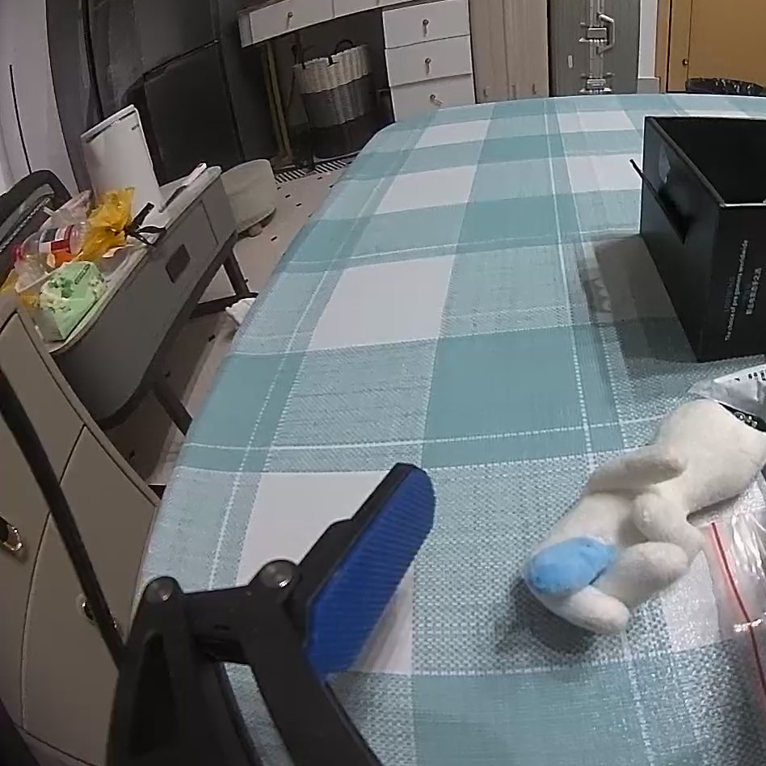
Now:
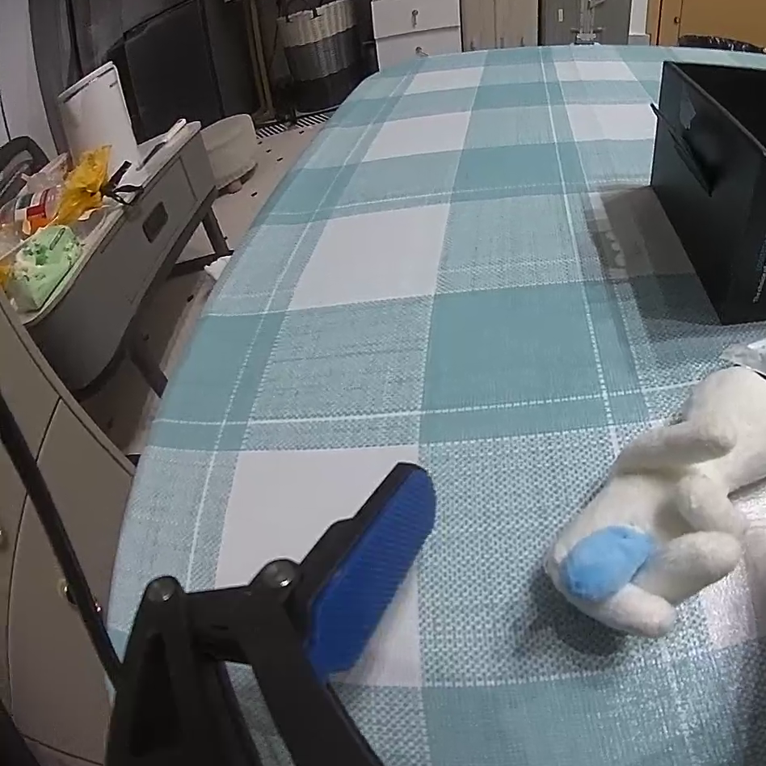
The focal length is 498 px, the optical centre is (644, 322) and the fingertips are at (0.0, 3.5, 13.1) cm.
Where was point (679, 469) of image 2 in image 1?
[637, 488]
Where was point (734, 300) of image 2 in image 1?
[707, 340]
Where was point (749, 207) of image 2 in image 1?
[711, 254]
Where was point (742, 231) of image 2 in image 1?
[708, 276]
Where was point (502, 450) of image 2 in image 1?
[493, 474]
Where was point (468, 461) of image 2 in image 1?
[463, 483]
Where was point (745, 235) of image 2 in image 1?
[711, 279]
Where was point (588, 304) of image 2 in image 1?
[575, 346]
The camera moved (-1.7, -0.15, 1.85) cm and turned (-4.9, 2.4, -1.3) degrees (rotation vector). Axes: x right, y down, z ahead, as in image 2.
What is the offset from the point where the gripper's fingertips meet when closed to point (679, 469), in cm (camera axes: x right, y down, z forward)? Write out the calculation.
Match in image 1: (637, 488)
Lens distortion: small
With the camera's turn undone = (637, 488) rotated by (4.9, -2.4, 1.3) degrees = (613, 442)
Disparity in x = 613 − 679 = -66 px
Pixels from centre = 613 − 644 = -31 px
Depth = (focal length × move right − pixels from centre × move ahead) / disparity = (498 × (-1.7) − (-31) × 1.85) / (-66) = (-846.6 − (-57.35)) / (-66) = -789.25 / (-66) = 12.0 cm
Right of the camera ≈ 0.9 cm
Down from the camera ≈ 3.7 cm
Offset = (right, down, depth) − fingertips = (0.9, 3.7, 12.0) − (0.0, 3.5, 13.1) = (0.9, 0.2, -1.1) cm
Would the fingertips close on that exact spot? yes
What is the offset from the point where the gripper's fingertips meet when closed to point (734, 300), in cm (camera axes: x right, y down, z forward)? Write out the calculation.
Match in image 1: (707, 340)
Lens distortion: small
With the camera's turn undone = (707, 340) rotated by (4.9, -2.4, 1.3) degrees = (686, 299)
Disparity in x = 686 − 734 = -48 px
Pixels from centre = 686 − 644 = 42 px
Depth = (focal length × move right − pixels from centre × move ahead) / disparity = (498 × (-1.7) − 42 × 1.85) / (-48) = (-846.6 − 77.7) / (-48) = -924.3 / (-48) = 19.3 cm
Right of the camera = (x − centre x) × depth / focal length = (734 − 644) × 19.3 / 498 = 3.5 cm
Down from the camera = (y − centre y) × depth / focal length = (300 − 322) × 19.3 / 498 = -0.9 cm
Offset = (right, down, depth) − fingertips = (3.5, -0.9, 19.3) − (0.0, 3.5, 13.1) = (3.5, -4.4, 6.2) cm
Would the fingertips close on that exact spot? no
